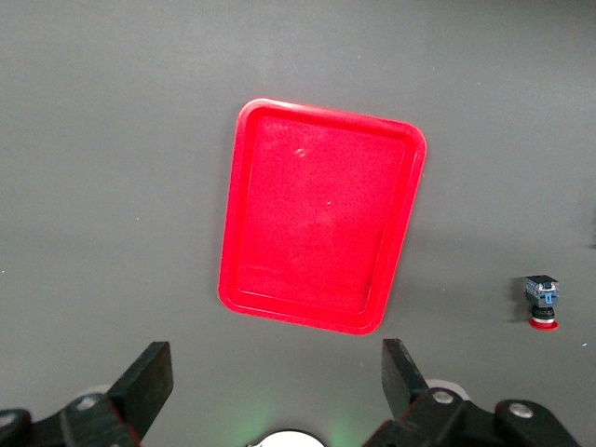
What's the minimum gripper opening that fits around the red tray near (323, 182) (inches)? Answer in JSON. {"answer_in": 10.6}
I want to know how far the red tray near (323, 182) is from the camera. I need it in inches. Answer in JSON. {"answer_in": 21.4}
